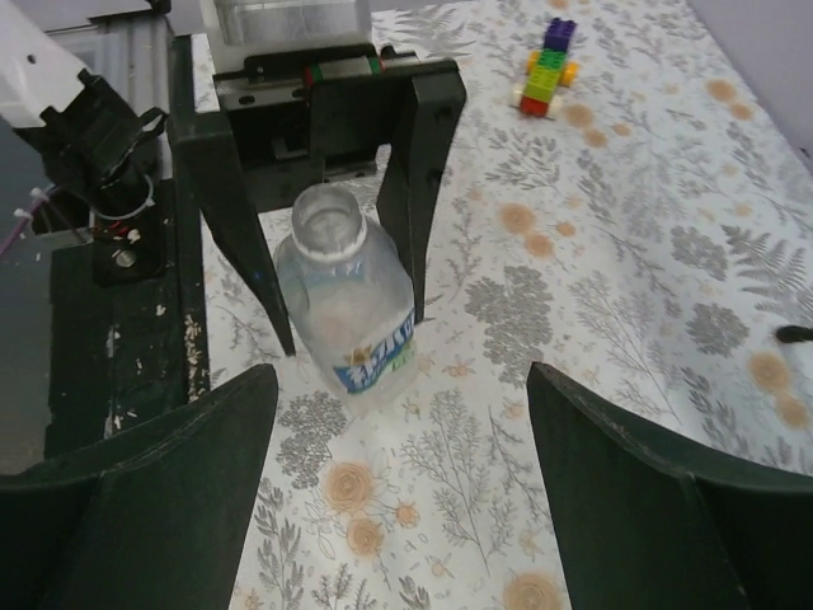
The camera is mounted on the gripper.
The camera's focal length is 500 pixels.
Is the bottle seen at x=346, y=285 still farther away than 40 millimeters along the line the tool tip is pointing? yep
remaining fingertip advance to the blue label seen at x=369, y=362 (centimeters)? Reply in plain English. The blue label seen at x=369, y=362 lies ahead of the gripper tips, along the gripper axis, by 6 centimeters.
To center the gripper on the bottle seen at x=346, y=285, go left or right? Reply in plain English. For alignment with the bottle seen at x=346, y=285, the direction of travel is left.
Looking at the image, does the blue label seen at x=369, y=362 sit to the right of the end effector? nope
